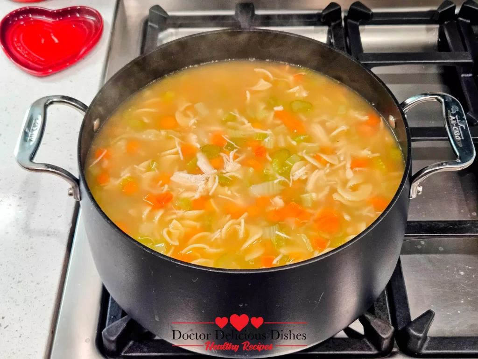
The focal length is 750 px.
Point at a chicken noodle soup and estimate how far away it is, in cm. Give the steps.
Position in the image: (243, 166)
Opposite edges: (85, 168), (403, 161)
Size in the image = sqrt((403 - 85)^2 + (168 - 161)^2) = 318 px
True size ≈ 28.8 cm
Depth = focal length * true size / size in the image = 750 * 28.8 / 318 = 67.9 cm
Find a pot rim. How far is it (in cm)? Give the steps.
Position in the image: (254, 270)
Opposite edges: (79, 177), (409, 151)
Size in the image = sqrt((409 - 79)^2 + (177 - 151)^2) = 331 px
True size ≈ 23.4 cm
Depth = focal length * true size / size in the image = 750 * 23.4 / 331 = 53.0 cm
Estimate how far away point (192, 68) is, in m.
0.77
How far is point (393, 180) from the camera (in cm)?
66.7
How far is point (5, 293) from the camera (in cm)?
64.8
